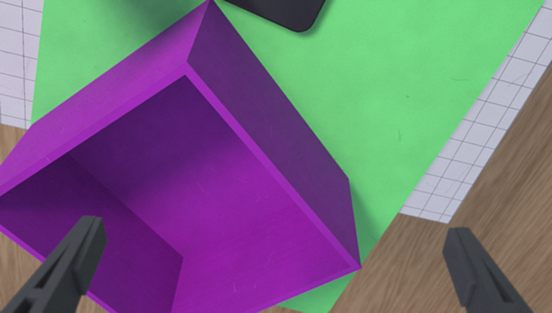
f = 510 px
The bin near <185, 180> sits 386 mm from the camera.
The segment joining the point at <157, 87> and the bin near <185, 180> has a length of 152 mm.
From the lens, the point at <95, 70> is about 338 mm away.
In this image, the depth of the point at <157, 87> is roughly 244 mm.
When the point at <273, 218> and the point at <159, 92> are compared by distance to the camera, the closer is the point at <159, 92>.
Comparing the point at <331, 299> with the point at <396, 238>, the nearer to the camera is the point at <331, 299>.
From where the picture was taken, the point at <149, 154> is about 373 mm away.
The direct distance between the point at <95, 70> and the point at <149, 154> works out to 71 mm.
